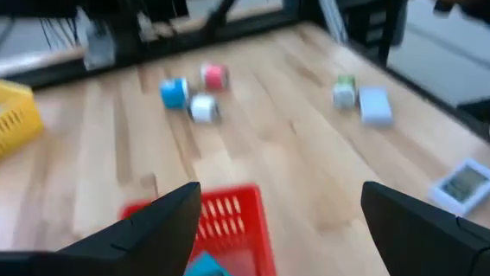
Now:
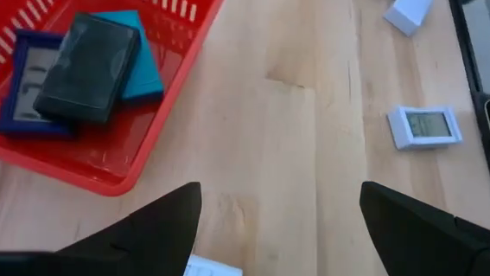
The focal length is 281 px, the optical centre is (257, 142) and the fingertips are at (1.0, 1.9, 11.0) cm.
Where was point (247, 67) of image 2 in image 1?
[300, 235]
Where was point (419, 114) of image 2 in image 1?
[450, 180]
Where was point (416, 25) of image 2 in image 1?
[390, 115]
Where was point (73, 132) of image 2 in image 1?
out of view
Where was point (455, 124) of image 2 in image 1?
[483, 168]
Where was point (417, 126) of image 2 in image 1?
[457, 191]
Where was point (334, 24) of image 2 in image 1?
[334, 155]
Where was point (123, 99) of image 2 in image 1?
out of view
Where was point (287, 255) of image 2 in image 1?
out of view
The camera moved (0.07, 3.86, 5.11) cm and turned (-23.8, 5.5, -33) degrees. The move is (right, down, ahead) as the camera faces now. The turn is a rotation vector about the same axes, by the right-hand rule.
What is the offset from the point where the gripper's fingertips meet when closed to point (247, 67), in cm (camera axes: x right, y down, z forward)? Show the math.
Same point in image 1: (300, 235)
Lens distortion: small
With the camera's turn undone = (300, 235) rotated by (23.8, -5.5, 33) degrees = (250, 121)
Disparity in y = 121 − 67 = 54 px
Pixels from centre = 121 − 142 = -21 px
Depth = (focal length × move down − pixels from centre × move ahead) / disparity = (281 × 3.86 − (-21) × 5.11) / 54 = (1084.66 − (-107.31)) / 54 = 1191.97 / 54 = 22.1 cm
Right of the camera = (x − centre x) × depth / focal length = (247 − 257) × 22.1 / 281 = -0.8 cm
Down from the camera = (y − centre y) × depth / focal length = (67 − 142) × 22.1 / 281 = -5.9 cm
Offset = (right, down, depth) − fingertips = (-0.8, -5.9, 22.1) − (1.0, 1.9, 11.0) = (-1.8, -7.8, 11.1) cm
Between the fingers? no
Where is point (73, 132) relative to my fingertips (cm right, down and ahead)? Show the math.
Same point in image 1: out of view, so can't triangulate
Estimated depth ≈ 15.4 cm
Right of the camera = (x − centre x) × depth / focal length = (73 − 257) × 15.4 / 281 = -10.1 cm
Down from the camera = (y − centre y) × depth / focal length = (132 − 142) × 15.4 / 281 = -0.5 cm
Offset = (right, down, depth) − fingertips = (-10.1, -0.5, 15.4) − (1.0, 1.9, 11.0) = (-11.1, -2.4, 4.4) cm
Between the fingers? no
